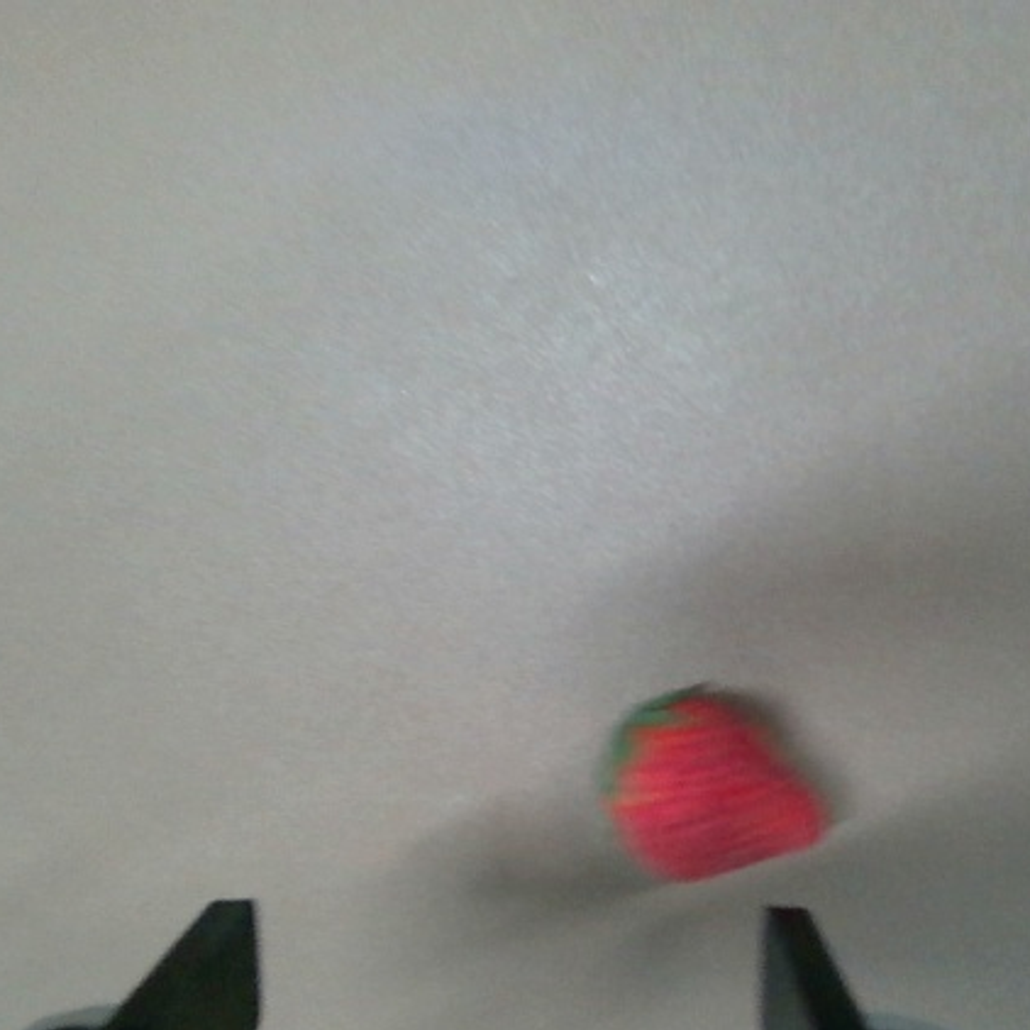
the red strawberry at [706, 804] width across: 3.4 centimeters.
